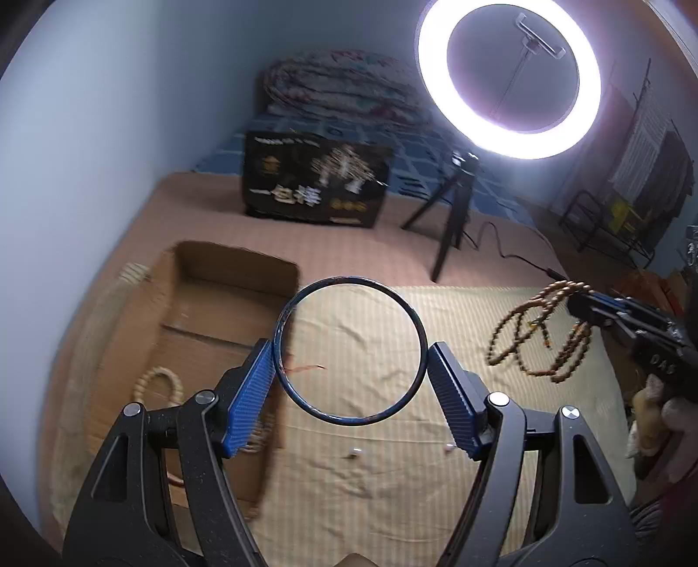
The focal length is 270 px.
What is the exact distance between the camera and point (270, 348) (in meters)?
0.109

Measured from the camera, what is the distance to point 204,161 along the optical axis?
0.594m

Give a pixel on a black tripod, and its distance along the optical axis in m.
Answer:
[454, 218], 0.379 m

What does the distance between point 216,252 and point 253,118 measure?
34.65 inches

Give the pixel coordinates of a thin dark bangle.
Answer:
(301, 393)

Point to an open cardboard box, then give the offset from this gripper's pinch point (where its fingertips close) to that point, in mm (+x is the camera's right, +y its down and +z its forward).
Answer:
[227, 301], offset (-145, -3, 167)

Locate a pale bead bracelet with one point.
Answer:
(164, 380)

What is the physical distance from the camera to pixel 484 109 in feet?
0.883

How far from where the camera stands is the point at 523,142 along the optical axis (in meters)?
0.277

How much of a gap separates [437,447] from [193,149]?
767mm

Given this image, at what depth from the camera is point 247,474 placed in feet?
0.593

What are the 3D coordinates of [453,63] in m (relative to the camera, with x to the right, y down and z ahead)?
(0.128, -0.262, 0.235)

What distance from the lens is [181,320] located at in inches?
10.40

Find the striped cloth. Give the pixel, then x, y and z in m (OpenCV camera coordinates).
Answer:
(411, 476), at (0.062, 0.201, 0.208)

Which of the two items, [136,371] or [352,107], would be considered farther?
[352,107]

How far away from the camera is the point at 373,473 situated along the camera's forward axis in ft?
0.682

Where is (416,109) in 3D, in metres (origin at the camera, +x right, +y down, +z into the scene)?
(0.277, -0.680, 0.929)

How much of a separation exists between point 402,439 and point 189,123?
730mm

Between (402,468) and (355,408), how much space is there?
83 mm

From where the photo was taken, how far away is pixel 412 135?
40.25 inches

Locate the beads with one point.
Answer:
(541, 336)

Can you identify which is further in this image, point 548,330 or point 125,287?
point 548,330

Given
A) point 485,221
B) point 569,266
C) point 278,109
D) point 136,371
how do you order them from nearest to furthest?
point 136,371, point 485,221, point 278,109, point 569,266
